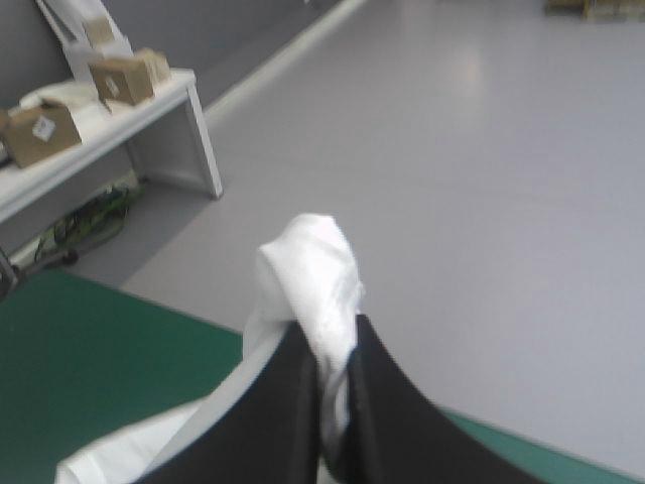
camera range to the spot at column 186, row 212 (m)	2.13
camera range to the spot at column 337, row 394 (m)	0.10
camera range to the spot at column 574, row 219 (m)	1.68
